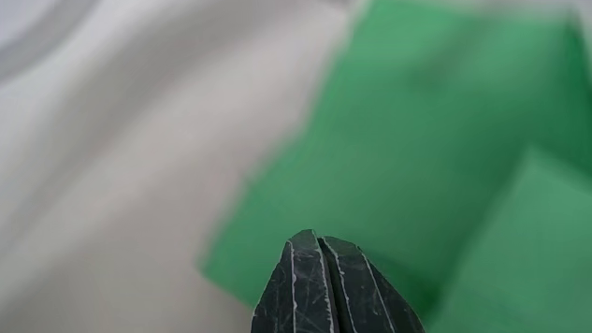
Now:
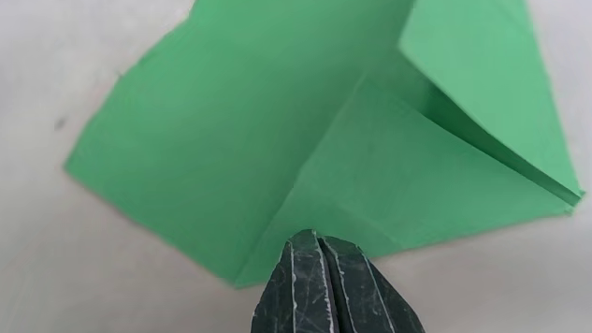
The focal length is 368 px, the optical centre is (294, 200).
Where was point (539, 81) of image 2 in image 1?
out of view
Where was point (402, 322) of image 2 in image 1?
on the gripper
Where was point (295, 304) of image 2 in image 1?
on the gripper
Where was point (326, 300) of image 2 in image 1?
on the gripper
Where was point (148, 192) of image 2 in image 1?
hidden
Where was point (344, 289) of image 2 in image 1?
on the gripper
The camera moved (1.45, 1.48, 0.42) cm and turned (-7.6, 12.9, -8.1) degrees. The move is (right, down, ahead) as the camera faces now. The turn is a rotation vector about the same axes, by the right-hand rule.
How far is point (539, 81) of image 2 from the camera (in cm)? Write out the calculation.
Same point in image 1: out of view, so can't triangulate
Depth by eye ≈ 12.2 cm
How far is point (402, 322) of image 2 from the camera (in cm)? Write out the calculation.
Same point in image 1: it moves with the camera, so can't triangulate
Depth by eye ≈ 6.3 cm
